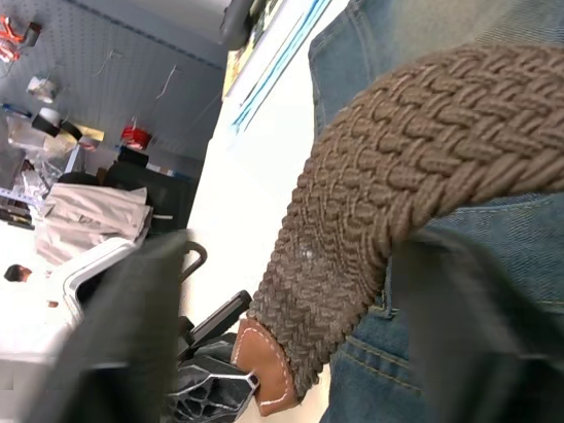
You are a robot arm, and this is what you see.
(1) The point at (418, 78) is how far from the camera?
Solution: Estimated at 0.075 m.
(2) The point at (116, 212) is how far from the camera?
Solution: Estimated at 1.399 m.
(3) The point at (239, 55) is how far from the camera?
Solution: Estimated at 0.606 m.
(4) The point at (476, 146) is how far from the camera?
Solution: Estimated at 0.068 m.
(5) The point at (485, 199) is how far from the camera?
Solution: Estimated at 0.069 m.
